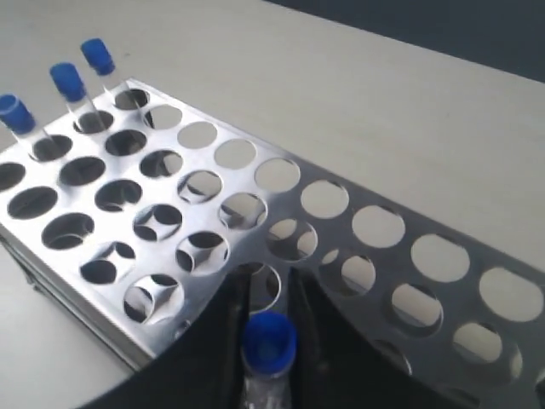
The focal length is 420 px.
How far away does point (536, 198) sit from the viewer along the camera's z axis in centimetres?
29.8

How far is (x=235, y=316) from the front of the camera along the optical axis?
0.292 ft

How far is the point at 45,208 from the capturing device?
189 mm

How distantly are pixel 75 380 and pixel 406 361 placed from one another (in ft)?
0.571

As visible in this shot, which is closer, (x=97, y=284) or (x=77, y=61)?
(x=97, y=284)

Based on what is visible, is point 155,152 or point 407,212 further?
point 155,152

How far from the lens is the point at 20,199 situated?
7.54 inches

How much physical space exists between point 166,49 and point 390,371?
0.450 m

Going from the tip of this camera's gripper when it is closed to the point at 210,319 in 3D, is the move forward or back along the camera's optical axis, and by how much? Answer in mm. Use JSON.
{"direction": "back", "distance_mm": 33}

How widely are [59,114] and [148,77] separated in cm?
9.1

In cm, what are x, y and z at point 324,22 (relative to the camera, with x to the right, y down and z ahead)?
(6.3, -19.3, 49.6)

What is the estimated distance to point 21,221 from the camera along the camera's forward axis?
0.181m

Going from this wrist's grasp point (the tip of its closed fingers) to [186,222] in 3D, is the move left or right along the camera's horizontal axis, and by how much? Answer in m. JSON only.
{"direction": "left", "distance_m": 0.036}

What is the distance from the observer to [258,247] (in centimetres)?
17.0

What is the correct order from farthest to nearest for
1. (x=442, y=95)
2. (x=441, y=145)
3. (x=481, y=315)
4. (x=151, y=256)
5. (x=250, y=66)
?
(x=250, y=66)
(x=442, y=95)
(x=441, y=145)
(x=151, y=256)
(x=481, y=315)

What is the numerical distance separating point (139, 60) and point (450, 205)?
1.105ft

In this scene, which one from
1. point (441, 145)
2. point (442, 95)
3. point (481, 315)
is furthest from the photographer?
point (442, 95)

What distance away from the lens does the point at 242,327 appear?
0.090 metres

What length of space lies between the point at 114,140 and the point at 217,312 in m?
0.156

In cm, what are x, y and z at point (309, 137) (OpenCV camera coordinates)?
(3.2, -4.1, 35.1)

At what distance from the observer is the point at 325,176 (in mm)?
193

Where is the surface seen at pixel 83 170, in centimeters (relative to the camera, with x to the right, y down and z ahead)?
(-9.2, -0.8, 20.7)

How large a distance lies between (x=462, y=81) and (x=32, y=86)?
41.7 cm

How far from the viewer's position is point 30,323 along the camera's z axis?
24.4 cm

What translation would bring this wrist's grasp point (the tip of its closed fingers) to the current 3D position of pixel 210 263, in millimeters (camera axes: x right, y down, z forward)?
(-24, -1, 48)

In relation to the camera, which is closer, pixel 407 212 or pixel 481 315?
pixel 481 315

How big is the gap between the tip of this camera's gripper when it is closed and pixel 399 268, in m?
0.064
